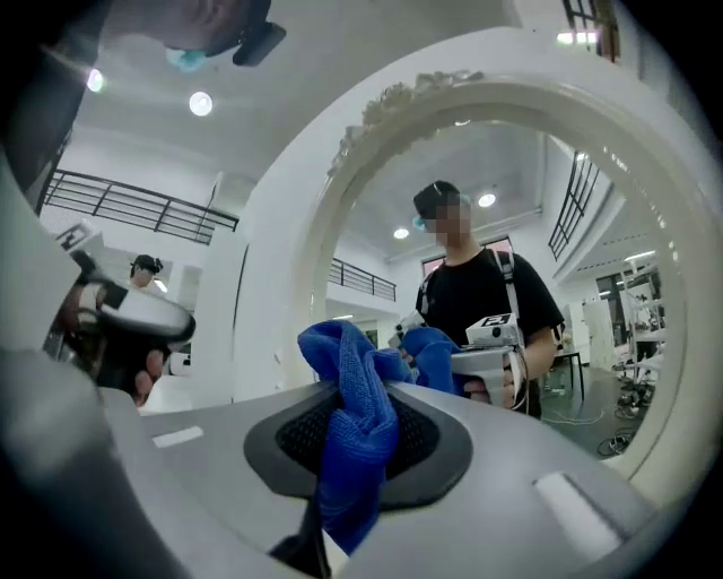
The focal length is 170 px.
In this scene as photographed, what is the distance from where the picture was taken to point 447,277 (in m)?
0.594

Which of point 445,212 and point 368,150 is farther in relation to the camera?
point 445,212

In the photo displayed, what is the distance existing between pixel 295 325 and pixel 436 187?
0.623 m

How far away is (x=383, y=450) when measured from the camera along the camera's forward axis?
0.064 meters

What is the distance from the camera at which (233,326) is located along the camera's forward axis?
929mm

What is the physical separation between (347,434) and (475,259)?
2.133 ft

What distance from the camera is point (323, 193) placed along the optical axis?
292mm

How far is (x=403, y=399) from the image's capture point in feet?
0.252

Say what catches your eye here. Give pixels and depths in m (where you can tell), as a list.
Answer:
- mirror (372, 123)
- cloth (355, 418): 0.076 m

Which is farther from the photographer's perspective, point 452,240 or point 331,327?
point 452,240

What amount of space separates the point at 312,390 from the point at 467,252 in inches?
26.10

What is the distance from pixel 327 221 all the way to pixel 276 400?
0.303 m

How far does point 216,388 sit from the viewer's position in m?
0.761

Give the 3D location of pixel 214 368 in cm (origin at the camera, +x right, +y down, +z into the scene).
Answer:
(-87.7, 45.1, 79.2)

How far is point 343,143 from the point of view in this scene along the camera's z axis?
25.9cm

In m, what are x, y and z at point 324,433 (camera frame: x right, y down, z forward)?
(-0.019, 0.074, 0.074)

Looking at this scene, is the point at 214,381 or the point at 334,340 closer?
the point at 334,340

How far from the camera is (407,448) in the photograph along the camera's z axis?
0.216ft
